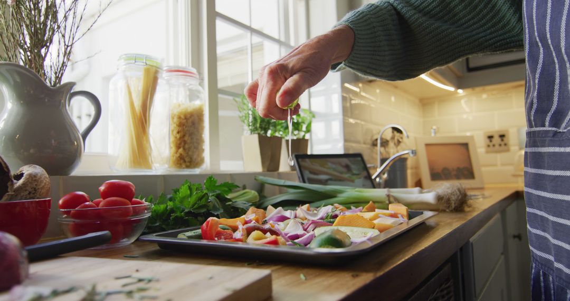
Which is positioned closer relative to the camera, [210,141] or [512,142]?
[210,141]

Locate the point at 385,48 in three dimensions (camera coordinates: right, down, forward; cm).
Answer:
(24, -25, 101)

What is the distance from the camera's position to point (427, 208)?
4.08 ft

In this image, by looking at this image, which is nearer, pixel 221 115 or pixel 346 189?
pixel 346 189

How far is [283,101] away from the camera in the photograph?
0.69 meters

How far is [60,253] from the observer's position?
530mm

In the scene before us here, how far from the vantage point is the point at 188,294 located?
14.2 inches

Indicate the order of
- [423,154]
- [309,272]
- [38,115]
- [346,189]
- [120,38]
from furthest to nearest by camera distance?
[423,154] > [120,38] > [346,189] > [38,115] > [309,272]

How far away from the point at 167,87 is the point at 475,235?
38.2 inches

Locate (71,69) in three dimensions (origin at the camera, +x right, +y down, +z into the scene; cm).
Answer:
(-69, -26, 134)

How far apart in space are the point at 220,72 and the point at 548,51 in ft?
4.15

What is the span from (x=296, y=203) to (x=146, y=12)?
0.92 meters

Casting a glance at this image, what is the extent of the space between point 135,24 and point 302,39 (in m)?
0.92

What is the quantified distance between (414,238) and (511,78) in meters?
2.33

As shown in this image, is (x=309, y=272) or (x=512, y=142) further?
(x=512, y=142)

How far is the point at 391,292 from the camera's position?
52cm

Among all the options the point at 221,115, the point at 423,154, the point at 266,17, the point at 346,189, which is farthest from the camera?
the point at 423,154

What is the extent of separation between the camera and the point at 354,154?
1.67 meters

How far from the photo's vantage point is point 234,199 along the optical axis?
1143mm

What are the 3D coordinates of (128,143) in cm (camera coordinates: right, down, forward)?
(-43, -2, 116)

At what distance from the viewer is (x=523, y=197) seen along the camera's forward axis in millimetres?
2061

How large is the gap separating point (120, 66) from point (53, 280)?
35.3 inches

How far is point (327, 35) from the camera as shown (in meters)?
0.87
